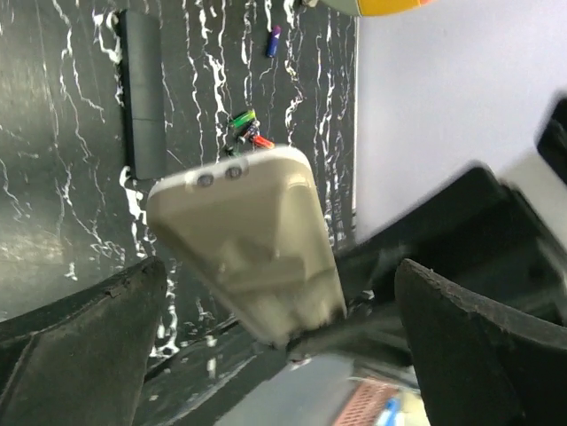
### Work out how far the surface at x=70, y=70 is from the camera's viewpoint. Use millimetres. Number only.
309

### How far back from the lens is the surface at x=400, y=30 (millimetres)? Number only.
768

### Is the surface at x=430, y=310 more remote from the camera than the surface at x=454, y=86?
No.

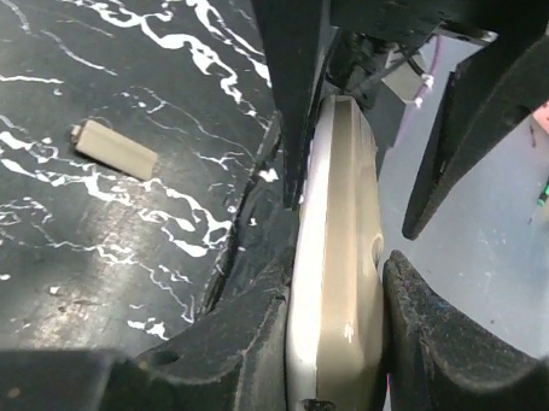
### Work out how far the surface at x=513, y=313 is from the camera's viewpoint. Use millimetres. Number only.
638

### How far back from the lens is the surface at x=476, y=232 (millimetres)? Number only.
621

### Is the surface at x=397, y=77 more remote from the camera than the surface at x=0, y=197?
Yes.

